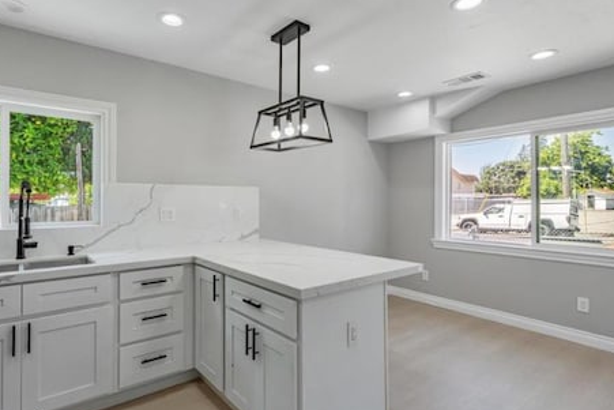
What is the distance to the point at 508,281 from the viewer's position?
390 centimetres

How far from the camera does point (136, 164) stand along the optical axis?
9.00 feet

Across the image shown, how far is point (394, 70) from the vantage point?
10.5 feet

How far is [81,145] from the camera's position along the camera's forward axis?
2575 mm

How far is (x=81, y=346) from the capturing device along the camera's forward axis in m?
1.97

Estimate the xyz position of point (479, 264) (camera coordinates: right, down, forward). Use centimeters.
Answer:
(187, 65, 412)

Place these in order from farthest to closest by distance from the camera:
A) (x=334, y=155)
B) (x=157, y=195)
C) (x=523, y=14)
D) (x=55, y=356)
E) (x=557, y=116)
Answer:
(x=334, y=155)
(x=557, y=116)
(x=157, y=195)
(x=523, y=14)
(x=55, y=356)

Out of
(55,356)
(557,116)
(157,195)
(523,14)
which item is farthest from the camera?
(557,116)

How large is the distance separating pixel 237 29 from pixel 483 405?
114 inches

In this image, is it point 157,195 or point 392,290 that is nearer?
point 157,195

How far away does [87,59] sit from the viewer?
8.18ft

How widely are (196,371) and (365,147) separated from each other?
10.8ft

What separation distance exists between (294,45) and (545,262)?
3111mm

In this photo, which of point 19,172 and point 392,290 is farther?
point 392,290

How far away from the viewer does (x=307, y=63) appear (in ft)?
9.77

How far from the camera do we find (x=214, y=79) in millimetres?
3211

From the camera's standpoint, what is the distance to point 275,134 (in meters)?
2.38

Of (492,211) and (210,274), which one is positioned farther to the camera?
(492,211)

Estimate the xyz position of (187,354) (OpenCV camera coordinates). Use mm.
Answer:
(-829, 1022, 2395)

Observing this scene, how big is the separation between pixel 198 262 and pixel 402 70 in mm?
2389

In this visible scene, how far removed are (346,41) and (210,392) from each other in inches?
103

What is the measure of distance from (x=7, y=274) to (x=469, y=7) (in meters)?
2.97

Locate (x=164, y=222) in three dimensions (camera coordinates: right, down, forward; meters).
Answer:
(-1.18, 0.14, 2.82)
